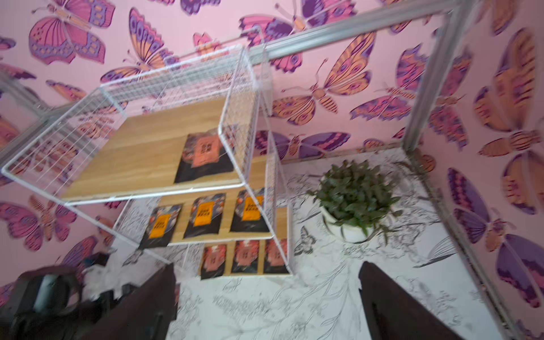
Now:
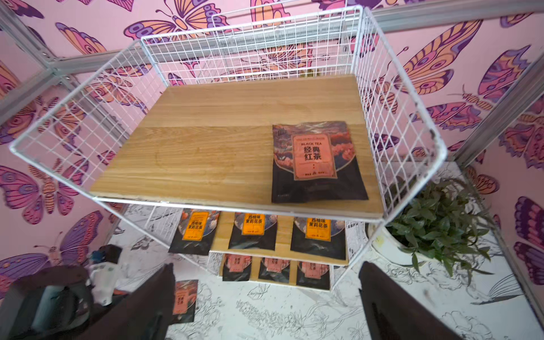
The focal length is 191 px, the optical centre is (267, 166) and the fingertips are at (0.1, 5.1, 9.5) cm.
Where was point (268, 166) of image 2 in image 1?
[178, 161]
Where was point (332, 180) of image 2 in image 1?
[214, 163]
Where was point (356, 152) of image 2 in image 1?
[236, 143]
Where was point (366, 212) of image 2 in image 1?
[230, 179]
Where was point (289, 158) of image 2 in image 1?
[192, 154]
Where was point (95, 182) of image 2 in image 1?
[67, 192]
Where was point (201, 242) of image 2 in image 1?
[163, 238]
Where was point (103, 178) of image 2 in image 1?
[72, 188]
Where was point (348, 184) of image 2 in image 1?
[223, 164]
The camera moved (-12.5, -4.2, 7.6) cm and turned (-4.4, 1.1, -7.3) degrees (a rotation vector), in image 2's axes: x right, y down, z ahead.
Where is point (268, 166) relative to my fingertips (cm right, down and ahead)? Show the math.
Match in image 1: (178, 161)
Lens distortion: small
Without the rotation = (178, 161) rotated by (4.4, -1.1, 7.3) degrees = (175, 134)
Parallax in x = 175 − 268 = -93 px
Pixels from centre = 175 − 267 = -92 px
Depth = (focal length × move right − pixels from centre × move ahead) ÷ parallax = (191 × (-12.5) − (-92) × 7.6) ÷ (-93) = (-2387.5 − (-699.2)) ÷ (-93) = -1688.3 ÷ (-93) = 18.2 cm
Right of the camera = (x − centre x) × depth ÷ focal length = (268 − 267) × 18.2 ÷ 191 = 0.1 cm
Down from the camera = (y − centre y) × depth ÷ focal length = (166 − 166) × 18.2 ÷ 191 = 0.0 cm
Offset = (right, down, depth) − fingertips = (0.1, 0.0, 18.2) − (0.1, 5.1, 9.5) = (0.0, -5.1, 8.7) cm
Between the fingers? no
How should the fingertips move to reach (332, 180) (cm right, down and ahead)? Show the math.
Match in image 1: (214, 163)
Lens distortion: small
Without the rotation = (214, 163) rotated by (4.4, -1.1, 7.3) degrees = (211, 141)
Parallax in x = 211 − 332 = -121 px
Pixels from centre = 211 − 267 = -56 px
Depth = (focal length × move right − pixels from centre × move ahead) ÷ parallax = (191 × (-12.5) − (-56) × 7.6) ÷ (-121) = (-2387.5 − (-425.6)) ÷ (-121) = -1961.9 ÷ (-121) = 16.2 cm
Right of the camera = (x − centre x) × depth ÷ focal length = (332 − 267) × 16.2 ÷ 191 = 5.5 cm
Down from the camera = (y − centre y) × depth ÷ focal length = (180 − 166) × 16.2 ÷ 191 = 1.2 cm
Offset = (right, down, depth) − fingertips = (5.5, 1.2, 16.2) − (0.1, 5.1, 9.5) = (5.4, -3.9, 6.7) cm
Between the fingers? no
